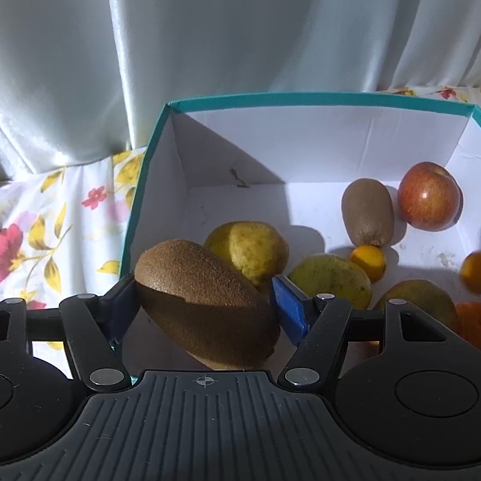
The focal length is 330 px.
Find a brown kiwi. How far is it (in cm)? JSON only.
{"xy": [199, 300], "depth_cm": 11.8}
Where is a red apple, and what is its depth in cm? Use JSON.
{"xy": [428, 193], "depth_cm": 23.0}
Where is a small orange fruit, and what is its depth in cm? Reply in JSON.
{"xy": [369, 257], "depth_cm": 22.8}
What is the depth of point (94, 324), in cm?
8.2
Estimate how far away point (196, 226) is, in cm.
29.9
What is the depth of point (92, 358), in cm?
6.6
